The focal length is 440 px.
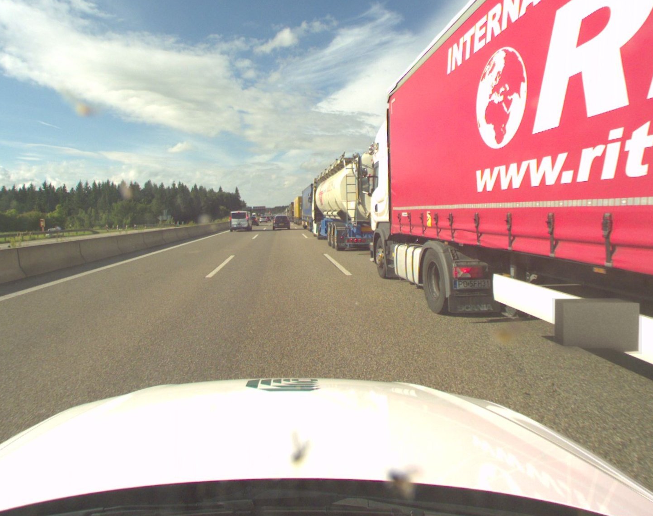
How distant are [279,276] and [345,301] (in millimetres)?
3592

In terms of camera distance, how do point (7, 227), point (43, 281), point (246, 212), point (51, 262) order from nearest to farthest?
point (43, 281) → point (51, 262) → point (246, 212) → point (7, 227)

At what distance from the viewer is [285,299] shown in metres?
8.00

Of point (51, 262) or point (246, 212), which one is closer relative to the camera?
point (51, 262)

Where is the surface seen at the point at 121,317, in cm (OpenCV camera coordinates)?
(-312, 90, 648)

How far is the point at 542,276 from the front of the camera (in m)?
5.42

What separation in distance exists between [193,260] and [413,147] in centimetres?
989

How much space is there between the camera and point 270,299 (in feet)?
25.9

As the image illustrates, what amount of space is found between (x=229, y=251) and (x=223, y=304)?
11.3 m

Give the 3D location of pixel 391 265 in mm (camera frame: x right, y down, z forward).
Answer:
(1339, 117, 9619)

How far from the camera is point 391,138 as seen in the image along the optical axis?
8.68m

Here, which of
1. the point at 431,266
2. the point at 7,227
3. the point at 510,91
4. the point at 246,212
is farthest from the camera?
the point at 7,227

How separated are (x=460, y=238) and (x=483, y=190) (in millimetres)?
877

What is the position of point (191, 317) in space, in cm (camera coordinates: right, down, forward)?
(-206, 89, 659)

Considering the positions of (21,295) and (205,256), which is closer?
(21,295)

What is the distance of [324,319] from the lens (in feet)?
21.6

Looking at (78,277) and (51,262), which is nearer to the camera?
(78,277)

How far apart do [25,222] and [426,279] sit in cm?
7529

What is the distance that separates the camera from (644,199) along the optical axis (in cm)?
308

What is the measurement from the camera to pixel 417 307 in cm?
731

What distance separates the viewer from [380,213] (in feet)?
34.4

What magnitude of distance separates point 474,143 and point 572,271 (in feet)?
5.56

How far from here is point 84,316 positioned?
21.2 ft
